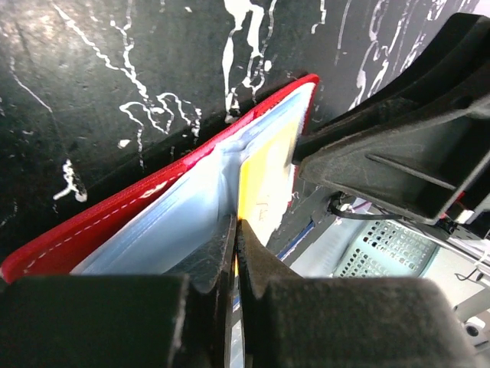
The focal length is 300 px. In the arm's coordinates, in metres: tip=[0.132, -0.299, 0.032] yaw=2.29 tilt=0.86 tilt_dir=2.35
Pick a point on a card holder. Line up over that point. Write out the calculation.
Card holder: at (115, 222)
Going straight down, the gripper lands at: (212, 207)
Error right in the image ≈ -0.047 m
Error up in the image ≈ 0.042 m, ignoring height (the point only appears below the landing spot because of the viewpoint)
Image right, in the arm's axes = (cos(yaw), sin(yaw)) = (cos(2.29), sin(2.29)) = (-0.659, 0.752)
Image up, in the arm's axes = (-sin(yaw), cos(yaw)) = (-0.752, -0.659)
Move = error right × image right + error up × image up = -0.047 × (-0.659, 0.752) + 0.042 × (-0.752, -0.659) = (-0.001, -0.063) m
New position = tip + move = (0.132, -0.299) + (-0.001, -0.063) = (0.131, -0.362) m
Distance to move = √((-0.001)² + (-0.063)²) = 0.063 m
Lined up before the move (within 0.02 m)? 0.063 ≥ 0.02, so no
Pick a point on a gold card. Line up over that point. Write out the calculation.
Gold card: at (264, 172)
Going straight down, the gripper lands at: (212, 207)
Error right in the image ≈ 0.025 m
Error up in the image ≈ 0.017 m
Image right, in the arm's axes = (cos(yaw), sin(yaw)) = (cos(2.29), sin(2.29)) = (-0.659, 0.752)
Image up, in the arm's axes = (-sin(yaw), cos(yaw)) = (-0.752, -0.659)
Move = error right × image right + error up × image up = 0.025 × (-0.659, 0.752) + 0.017 × (-0.752, -0.659) = (-0.029, 0.008) m
New position = tip + move = (0.132, -0.299) + (-0.029, 0.008) = (0.103, -0.291) m
Distance to move = √((-0.029)² + 0.008²) = 0.030 m
Lined up before the move (within 0.02 m)? 0.030 ≥ 0.02, so no
